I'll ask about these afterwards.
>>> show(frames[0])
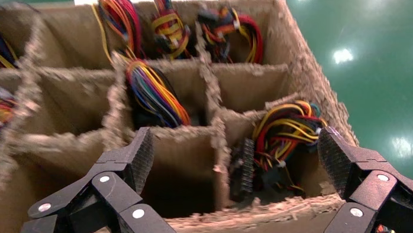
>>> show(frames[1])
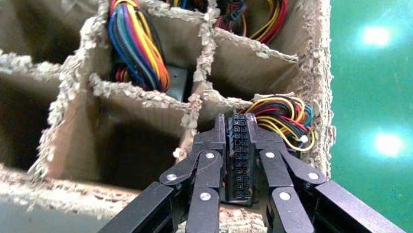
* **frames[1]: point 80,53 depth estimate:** 7.7 inches
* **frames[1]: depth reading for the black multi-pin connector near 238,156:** 5.6 inches
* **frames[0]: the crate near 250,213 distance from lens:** 7.3 inches
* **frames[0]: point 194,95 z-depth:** 13.0 inches
